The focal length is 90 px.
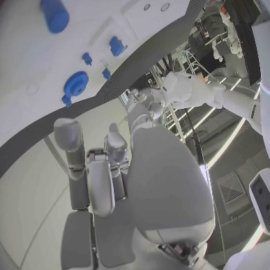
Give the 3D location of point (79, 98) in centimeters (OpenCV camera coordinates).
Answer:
(-18.3, -9.9, 27.9)

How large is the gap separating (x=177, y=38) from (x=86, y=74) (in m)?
0.456

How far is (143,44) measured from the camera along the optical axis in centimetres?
26.0

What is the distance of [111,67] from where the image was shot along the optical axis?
10.62 inches

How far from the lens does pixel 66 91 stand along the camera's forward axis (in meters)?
0.170

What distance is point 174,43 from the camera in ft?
1.301

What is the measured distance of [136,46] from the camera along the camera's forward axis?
237 millimetres

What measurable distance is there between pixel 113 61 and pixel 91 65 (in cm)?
11.0

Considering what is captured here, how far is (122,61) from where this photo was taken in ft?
0.936

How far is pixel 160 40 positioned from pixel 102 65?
0.826 feet

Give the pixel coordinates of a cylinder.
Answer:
(55, 12)

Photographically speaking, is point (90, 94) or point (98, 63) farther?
point (90, 94)

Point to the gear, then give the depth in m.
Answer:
(74, 84), 0.178 m

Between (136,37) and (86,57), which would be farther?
(136,37)

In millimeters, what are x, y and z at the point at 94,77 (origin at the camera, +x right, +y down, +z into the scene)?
(-118, -134, 244)

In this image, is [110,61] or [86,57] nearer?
[86,57]

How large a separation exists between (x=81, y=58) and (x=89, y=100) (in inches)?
10.41

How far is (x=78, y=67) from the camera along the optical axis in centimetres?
15.9

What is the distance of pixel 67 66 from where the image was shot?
132 millimetres
